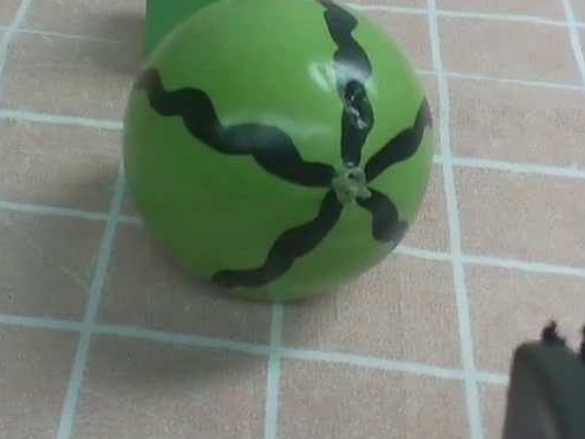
Width of the toy watermelon located at (278, 108) please. (in cm) -> Looks like 7.4 cm.
